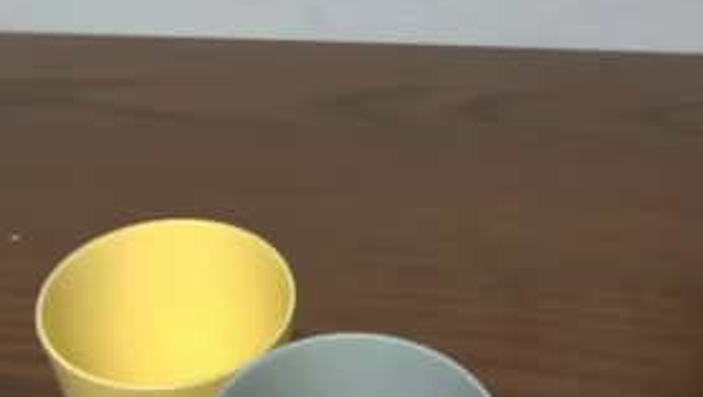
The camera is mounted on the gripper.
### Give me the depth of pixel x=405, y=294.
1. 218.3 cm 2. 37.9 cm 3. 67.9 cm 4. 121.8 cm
2

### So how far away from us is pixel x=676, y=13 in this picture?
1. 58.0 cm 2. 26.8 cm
1

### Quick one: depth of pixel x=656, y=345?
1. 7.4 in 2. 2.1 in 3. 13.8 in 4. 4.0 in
3

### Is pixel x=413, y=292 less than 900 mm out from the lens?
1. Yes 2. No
1

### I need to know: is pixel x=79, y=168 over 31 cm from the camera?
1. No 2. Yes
2

